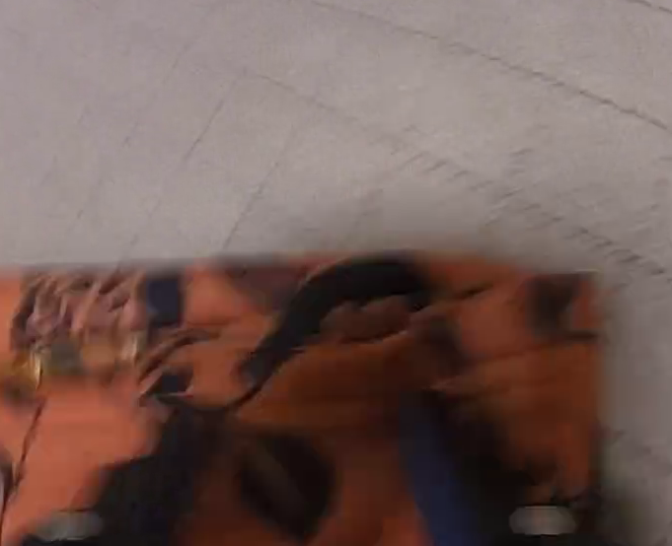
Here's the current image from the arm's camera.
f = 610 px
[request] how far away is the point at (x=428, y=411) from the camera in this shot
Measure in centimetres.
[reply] 10 centimetres
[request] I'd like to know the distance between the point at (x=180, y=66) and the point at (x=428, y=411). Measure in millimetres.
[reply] 163 millimetres
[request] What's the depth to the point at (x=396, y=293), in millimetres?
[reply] 123 millimetres
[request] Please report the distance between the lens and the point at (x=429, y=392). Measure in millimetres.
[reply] 104 millimetres
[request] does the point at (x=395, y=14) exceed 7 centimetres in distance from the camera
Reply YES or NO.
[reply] YES
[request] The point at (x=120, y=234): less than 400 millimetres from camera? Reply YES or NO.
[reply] YES
